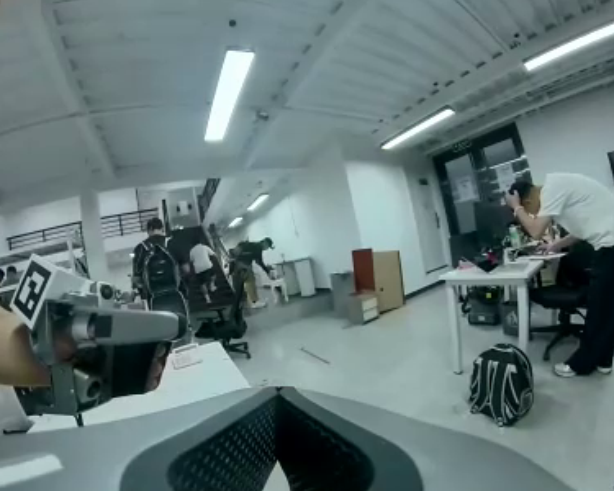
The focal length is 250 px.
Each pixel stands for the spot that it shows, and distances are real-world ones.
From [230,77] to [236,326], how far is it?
247.1 cm

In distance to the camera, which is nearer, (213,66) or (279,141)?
(213,66)

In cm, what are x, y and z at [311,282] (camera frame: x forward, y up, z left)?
(472.2, -70.7, -10.0)

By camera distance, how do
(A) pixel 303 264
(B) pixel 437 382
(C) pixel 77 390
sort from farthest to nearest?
(A) pixel 303 264
(B) pixel 437 382
(C) pixel 77 390

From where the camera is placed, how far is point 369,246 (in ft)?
12.414

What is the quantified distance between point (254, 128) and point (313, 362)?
2997 millimetres

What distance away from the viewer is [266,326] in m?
3.920

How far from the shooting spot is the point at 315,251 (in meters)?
4.714

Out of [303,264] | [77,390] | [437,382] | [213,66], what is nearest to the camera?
[77,390]

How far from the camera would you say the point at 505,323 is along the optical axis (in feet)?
6.359

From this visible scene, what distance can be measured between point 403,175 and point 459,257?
3056 mm

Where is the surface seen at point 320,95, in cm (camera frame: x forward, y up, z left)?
(275.5, 179.3, -17.9)

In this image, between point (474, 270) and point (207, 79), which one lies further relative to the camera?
point (207, 79)

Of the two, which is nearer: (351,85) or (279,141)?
(351,85)

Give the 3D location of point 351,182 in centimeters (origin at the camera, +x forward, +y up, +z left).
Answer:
(378.5, 97.7, -68.6)

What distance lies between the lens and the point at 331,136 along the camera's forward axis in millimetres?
3858

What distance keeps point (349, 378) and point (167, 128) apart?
3.310 m

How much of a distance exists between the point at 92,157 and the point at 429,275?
5.722 meters

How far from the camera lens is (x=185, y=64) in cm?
174.8

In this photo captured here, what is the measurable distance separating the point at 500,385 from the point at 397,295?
2715 millimetres

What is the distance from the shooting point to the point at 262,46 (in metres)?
1.820

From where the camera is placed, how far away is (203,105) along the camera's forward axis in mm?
2376

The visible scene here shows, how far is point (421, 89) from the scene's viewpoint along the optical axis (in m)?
2.900
